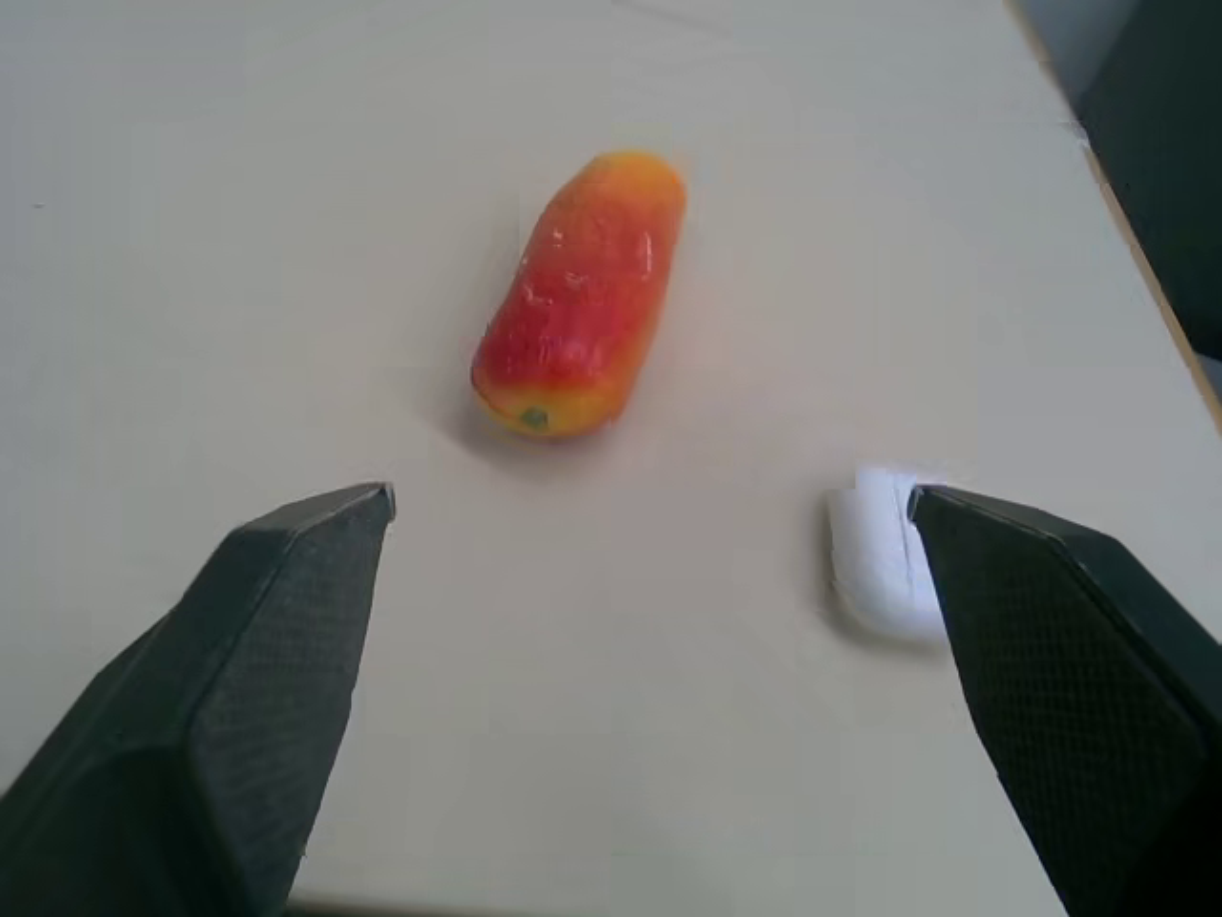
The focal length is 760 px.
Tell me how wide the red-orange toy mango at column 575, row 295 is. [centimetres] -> About 4.8 cm.
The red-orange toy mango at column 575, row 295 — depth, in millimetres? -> About 227 mm.
